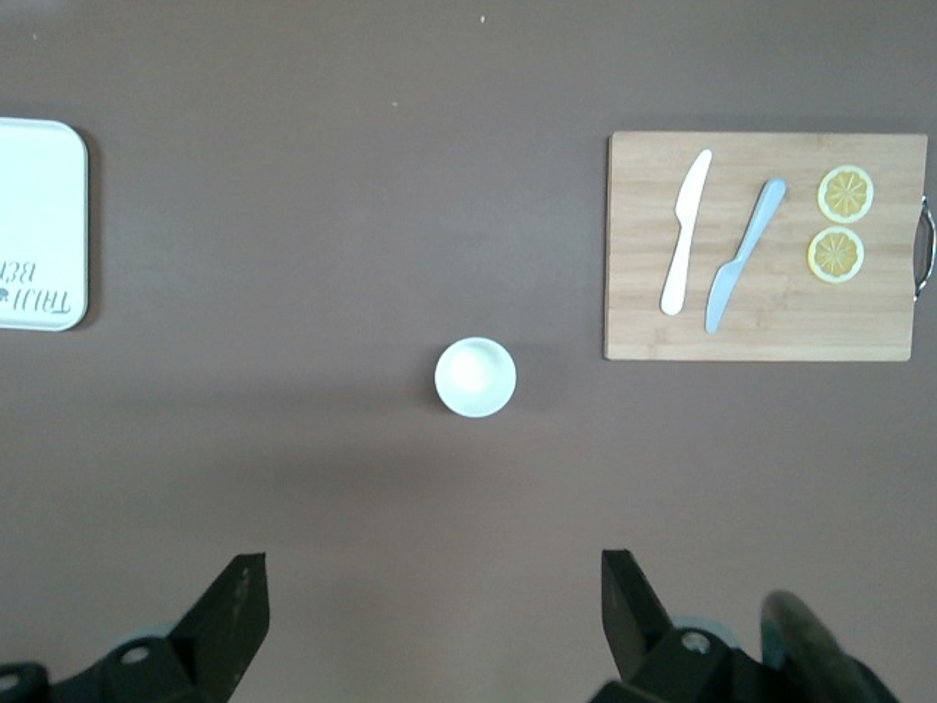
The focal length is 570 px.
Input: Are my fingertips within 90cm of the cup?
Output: yes
